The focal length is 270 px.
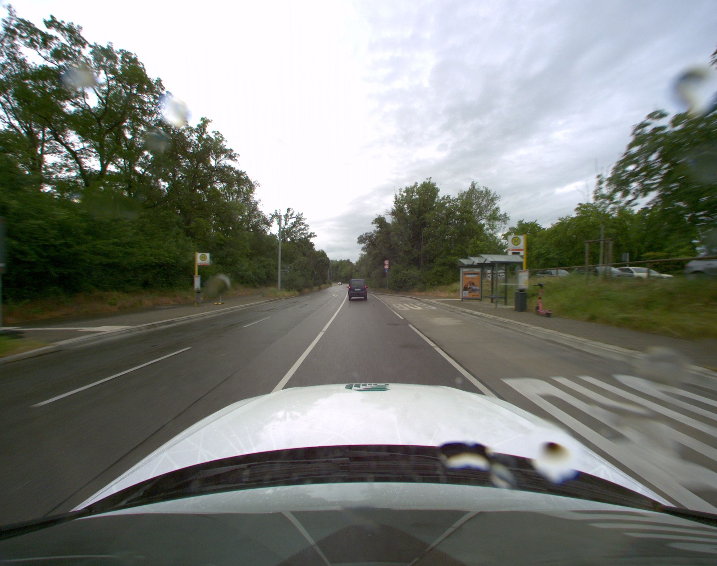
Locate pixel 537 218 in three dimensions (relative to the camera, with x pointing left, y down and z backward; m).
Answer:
(-36.53, -12.94, -56.18)

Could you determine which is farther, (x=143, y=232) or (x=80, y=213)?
(x=143, y=232)

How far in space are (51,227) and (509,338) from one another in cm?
1750

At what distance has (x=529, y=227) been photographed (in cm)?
5386

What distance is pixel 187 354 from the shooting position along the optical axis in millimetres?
5771

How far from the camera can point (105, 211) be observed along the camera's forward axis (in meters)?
14.2

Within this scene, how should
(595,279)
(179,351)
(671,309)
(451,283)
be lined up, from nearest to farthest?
(179,351) → (671,309) → (595,279) → (451,283)

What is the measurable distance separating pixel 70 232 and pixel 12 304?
5121 millimetres

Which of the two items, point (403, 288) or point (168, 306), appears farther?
point (403, 288)

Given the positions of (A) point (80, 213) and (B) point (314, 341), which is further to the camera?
(A) point (80, 213)

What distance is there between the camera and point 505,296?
16759 millimetres

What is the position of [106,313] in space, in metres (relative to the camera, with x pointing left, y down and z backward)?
(12.98, 1.60, -13.56)

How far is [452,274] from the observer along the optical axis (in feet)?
96.0

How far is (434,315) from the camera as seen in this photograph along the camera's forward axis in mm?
11764

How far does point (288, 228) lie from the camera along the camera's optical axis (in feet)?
233

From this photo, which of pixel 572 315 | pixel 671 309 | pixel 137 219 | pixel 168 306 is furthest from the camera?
pixel 137 219

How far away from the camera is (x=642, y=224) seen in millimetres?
8080

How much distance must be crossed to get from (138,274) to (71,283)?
3.92 m

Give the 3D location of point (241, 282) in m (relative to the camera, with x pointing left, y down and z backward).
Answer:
(16.24, 0.20, -35.55)

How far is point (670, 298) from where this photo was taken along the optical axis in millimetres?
7751

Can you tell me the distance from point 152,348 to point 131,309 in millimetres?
12005

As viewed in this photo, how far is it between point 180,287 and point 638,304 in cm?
2773

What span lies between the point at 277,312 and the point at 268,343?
24.4ft
